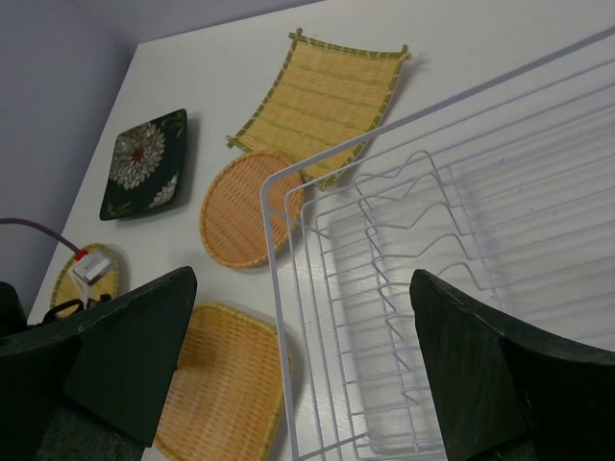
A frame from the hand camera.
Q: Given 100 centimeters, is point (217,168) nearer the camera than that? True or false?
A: true
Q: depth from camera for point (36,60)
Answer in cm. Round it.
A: 76 centimeters
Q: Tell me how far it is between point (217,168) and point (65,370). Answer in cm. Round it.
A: 57 centimeters
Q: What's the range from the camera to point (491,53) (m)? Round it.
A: 0.46 meters
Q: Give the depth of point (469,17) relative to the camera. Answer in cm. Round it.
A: 49 centimeters
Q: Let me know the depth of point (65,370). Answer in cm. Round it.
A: 7 centimeters
